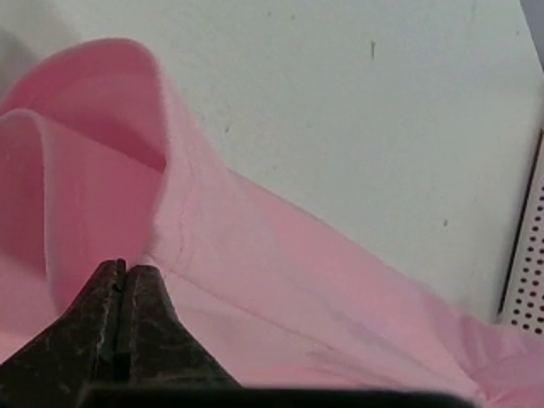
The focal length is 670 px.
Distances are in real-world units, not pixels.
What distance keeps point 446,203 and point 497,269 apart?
20.8 cm

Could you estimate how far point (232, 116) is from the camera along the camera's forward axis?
279 mm

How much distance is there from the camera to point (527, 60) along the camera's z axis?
68.4 centimetres

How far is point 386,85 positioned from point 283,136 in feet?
0.39

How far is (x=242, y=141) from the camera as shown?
28.8 cm

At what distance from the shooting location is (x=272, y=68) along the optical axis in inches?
11.88

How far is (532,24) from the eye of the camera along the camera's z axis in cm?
72.7

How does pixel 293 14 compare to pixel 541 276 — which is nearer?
pixel 293 14

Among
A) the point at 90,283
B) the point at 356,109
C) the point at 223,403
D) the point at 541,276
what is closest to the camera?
the point at 223,403

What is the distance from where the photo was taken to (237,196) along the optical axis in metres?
0.29

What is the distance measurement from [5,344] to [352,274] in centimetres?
24.7

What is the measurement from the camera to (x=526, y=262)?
0.74 meters

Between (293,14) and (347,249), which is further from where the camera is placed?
(347,249)

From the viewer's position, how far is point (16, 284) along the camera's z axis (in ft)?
0.63

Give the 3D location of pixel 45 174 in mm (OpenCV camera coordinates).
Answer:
(-67, -9, 189)

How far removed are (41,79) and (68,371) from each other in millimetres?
129

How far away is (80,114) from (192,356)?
12.7cm

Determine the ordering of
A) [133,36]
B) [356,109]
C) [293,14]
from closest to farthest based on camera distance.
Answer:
[133,36] < [293,14] < [356,109]

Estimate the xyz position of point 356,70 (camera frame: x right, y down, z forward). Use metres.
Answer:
(0.044, -0.072, 0.372)

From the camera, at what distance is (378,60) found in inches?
15.60

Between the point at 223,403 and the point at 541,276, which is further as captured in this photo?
the point at 541,276

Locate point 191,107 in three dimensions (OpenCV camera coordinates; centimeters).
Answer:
(-3.1, -3.7, 25.4)
